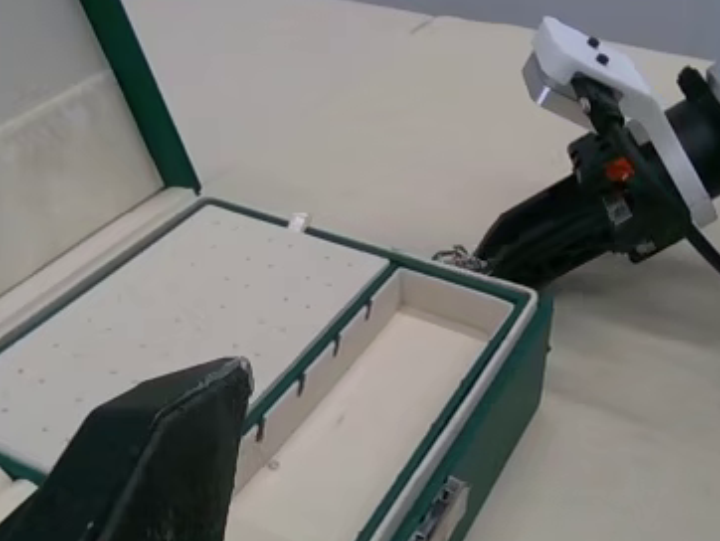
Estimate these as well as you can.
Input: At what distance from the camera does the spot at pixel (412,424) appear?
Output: 10 inches, roughly.
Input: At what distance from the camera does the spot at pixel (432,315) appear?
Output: 12 inches, roughly.
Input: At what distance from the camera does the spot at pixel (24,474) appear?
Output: 9 inches, roughly.
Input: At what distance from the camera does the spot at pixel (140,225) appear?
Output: 13 inches, roughly.
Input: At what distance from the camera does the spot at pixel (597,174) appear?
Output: 13 inches, roughly.
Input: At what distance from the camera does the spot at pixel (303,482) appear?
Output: 10 inches, roughly.
